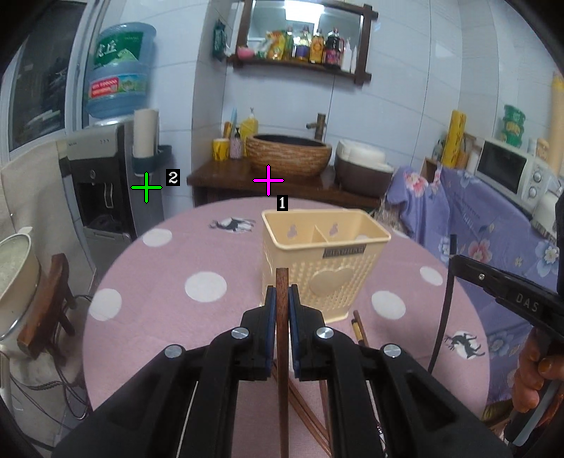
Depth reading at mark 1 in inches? 32.2 inches
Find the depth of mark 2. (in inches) 29.0 inches
